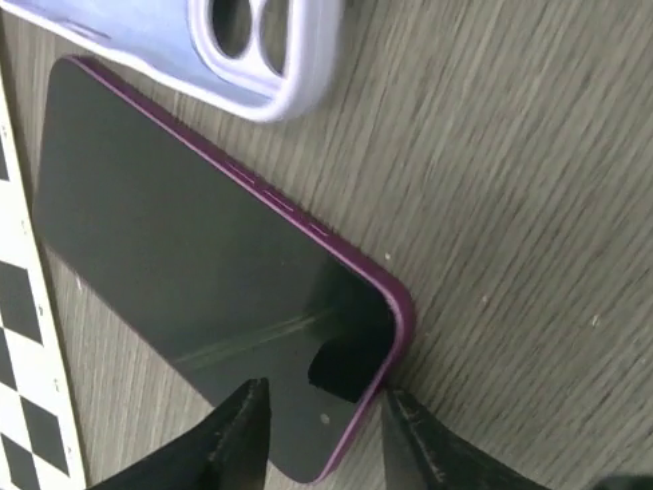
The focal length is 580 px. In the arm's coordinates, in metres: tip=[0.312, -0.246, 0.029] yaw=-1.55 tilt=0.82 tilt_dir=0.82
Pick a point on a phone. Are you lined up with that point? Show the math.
Phone: at (253, 297)
Spot straight below the gripper: (333, 387)
Gap right in the image: about -0.028 m
Gap up in the image: about 0.020 m
Image right, in the arm's axes = (cos(yaw), sin(yaw)) = (cos(-1.55), sin(-1.55)) = (0.021, -1.000)
Image up, in the arm's axes = (-sin(yaw), cos(yaw)) = (1.000, 0.021)
Move = gap right * image right + gap up * image up = -0.028 * (0.021, -1.000) + 0.020 * (1.000, 0.021) = (0.019, 0.028) m
Target = tip + move = (0.312, -0.246) + (0.019, 0.028) = (0.331, -0.218) m
Distance to move = sqrt(0.019^2 + 0.028^2) = 0.034 m
Lined up (within 0.02 m)? 0.034 >= 0.02, so no
